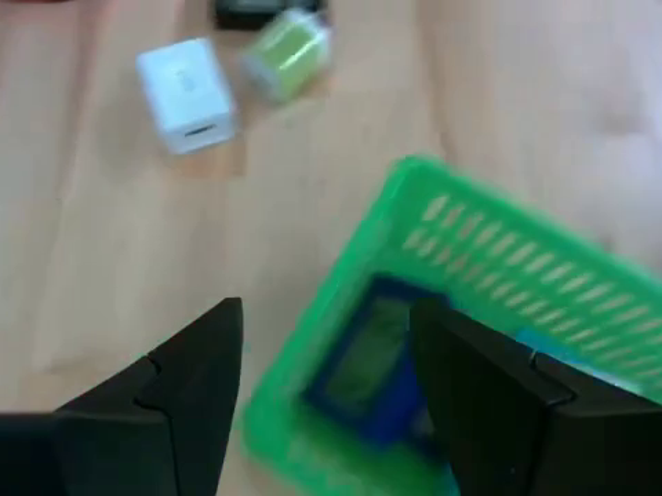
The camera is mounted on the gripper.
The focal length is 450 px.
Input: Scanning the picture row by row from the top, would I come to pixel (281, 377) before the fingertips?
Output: no
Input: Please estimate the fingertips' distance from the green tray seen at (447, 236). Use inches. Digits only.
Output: 3.5
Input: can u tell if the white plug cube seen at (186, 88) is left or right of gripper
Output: left
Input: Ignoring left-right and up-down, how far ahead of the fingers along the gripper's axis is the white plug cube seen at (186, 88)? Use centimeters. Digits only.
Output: 12.6
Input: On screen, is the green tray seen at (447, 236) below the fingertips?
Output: no
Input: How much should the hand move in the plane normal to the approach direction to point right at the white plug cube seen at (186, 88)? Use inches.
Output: left: 2.4, up: 2.0
